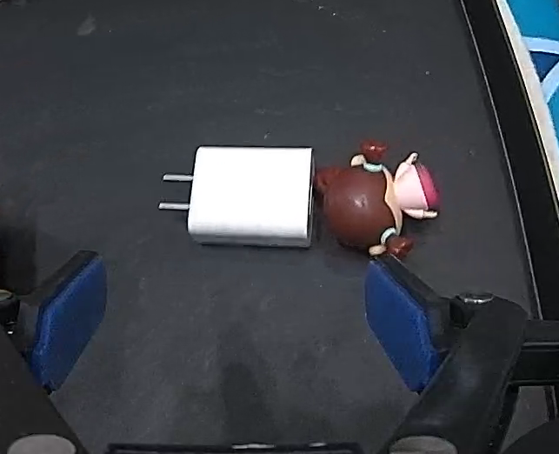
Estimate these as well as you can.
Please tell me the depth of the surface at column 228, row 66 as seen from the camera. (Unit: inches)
Approximately 11.5 inches.
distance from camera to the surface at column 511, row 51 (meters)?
Approximately 0.248 meters.
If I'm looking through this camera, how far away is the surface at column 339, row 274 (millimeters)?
Approximately 259 millimeters.
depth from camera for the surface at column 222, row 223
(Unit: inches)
Approximately 9.8 inches.
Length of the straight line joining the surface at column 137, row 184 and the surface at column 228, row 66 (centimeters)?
Approximately 6.9 centimeters.
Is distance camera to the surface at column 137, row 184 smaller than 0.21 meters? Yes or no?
No.
